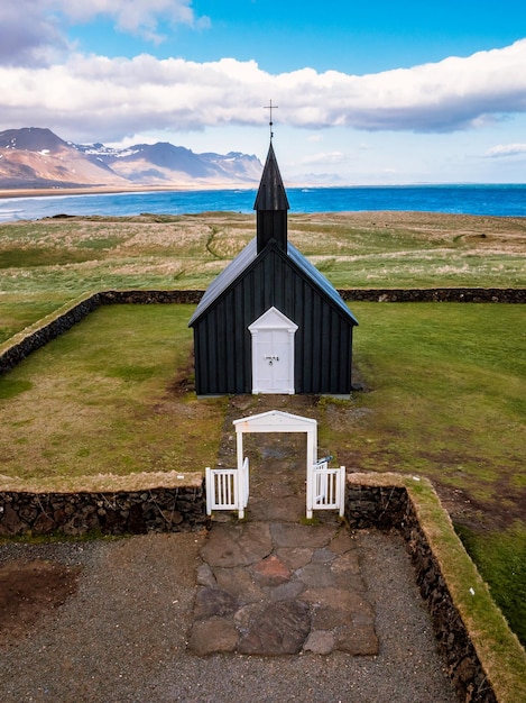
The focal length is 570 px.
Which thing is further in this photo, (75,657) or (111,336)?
(111,336)

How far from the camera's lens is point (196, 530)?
1218 cm

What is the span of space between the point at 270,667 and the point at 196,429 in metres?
9.40

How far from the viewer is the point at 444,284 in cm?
3903

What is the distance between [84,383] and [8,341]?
17.0ft

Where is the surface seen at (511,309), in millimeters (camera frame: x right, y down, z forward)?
(14580, -2463, 33219)

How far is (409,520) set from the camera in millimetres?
11641

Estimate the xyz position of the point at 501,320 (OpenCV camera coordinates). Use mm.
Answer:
(12857, -1660, 30531)

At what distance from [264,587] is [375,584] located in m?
2.05

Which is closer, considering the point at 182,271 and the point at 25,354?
the point at 25,354

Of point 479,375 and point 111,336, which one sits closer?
point 479,375

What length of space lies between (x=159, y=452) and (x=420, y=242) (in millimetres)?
54314

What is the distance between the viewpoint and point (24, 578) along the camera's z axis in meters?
10.7

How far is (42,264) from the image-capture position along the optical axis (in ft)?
170

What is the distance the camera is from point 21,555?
11398 mm

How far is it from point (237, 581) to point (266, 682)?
7.88 feet

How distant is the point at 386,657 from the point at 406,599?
57.6 inches

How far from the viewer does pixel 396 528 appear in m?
12.1

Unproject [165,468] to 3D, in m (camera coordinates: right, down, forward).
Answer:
(-2.55, 3.06, 14.80)

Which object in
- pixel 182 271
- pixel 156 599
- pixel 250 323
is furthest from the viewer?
pixel 182 271

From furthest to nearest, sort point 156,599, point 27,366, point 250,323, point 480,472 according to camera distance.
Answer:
1. point 27,366
2. point 250,323
3. point 480,472
4. point 156,599

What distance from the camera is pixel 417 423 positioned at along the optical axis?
1775 cm

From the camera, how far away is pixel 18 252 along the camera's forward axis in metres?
54.8
